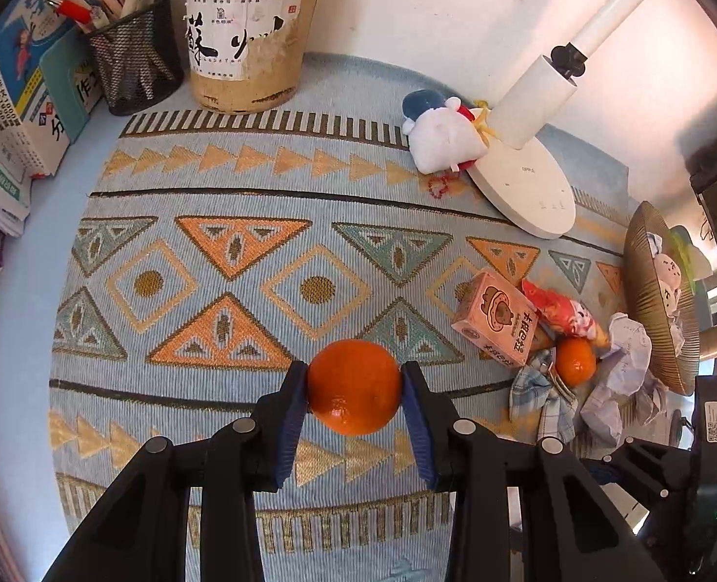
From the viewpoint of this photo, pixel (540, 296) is 18.8 centimeters away.
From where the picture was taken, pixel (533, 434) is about 17.6 centimeters away.
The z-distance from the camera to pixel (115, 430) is 11.0 centimeters.
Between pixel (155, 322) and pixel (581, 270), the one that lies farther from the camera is pixel (581, 270).
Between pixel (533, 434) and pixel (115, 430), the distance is 27.2 centimeters.
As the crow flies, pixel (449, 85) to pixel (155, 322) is 34.9 centimeters.
